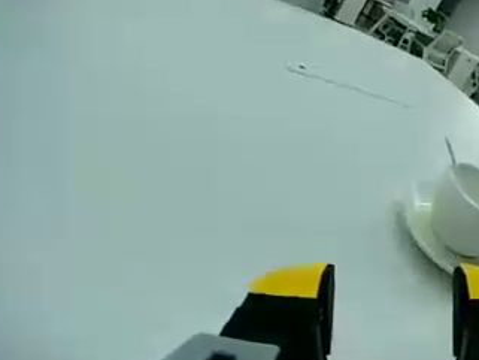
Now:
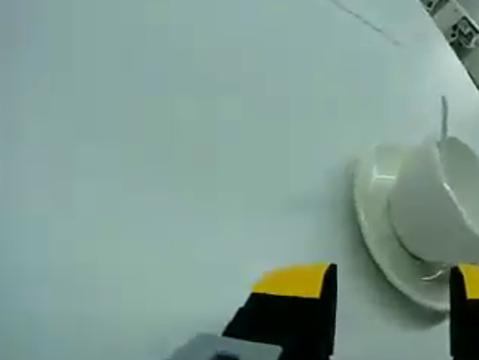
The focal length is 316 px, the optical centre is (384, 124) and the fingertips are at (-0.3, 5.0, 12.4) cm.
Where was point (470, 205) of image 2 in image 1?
out of view
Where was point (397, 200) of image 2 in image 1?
[436, 217]
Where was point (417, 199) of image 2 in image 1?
[448, 212]
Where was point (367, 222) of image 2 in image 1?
[423, 243]
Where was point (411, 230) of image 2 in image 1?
[451, 236]
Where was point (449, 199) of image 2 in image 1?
[471, 205]
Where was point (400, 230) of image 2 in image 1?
[444, 239]
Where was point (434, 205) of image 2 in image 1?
[462, 212]
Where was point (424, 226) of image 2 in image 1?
[460, 230]
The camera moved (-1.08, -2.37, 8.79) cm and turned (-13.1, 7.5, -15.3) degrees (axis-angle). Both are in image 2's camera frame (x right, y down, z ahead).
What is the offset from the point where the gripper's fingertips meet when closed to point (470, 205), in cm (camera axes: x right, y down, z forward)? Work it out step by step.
Same point in image 1: out of view, so can't triangulate
Estimated depth ≈ 24.3 cm
Right of the camera ≈ 7.0 cm
Down from the camera ≈ 6.5 cm
From the fingertips = (right, down, depth) − fingertips = (7.0, 6.5, 24.3) − (-0.3, 5.0, 12.4) = (7.3, 1.5, 11.9) cm
Would closing now pinch that exact spot? no
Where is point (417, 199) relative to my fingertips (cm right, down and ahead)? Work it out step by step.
Same point in image 1: (448, 212)
Lens distortion: too large to triangulate
Estimated depth ≈ 20.2 cm
Right of the camera = (x − centre x) × depth ÷ focal length = (417 − 384) × 20.2 ÷ 316 = 2.1 cm
Down from the camera = (y − centre y) × depth ÷ focal length = (199 − 124) × 20.2 ÷ 316 = 4.8 cm
From the fingertips = (right, down, depth) − fingertips = (2.1, 4.8, 20.2) − (-0.3, 5.0, 12.4) = (2.4, -0.2, 7.8) cm
Would closing now pinch that exact spot? no
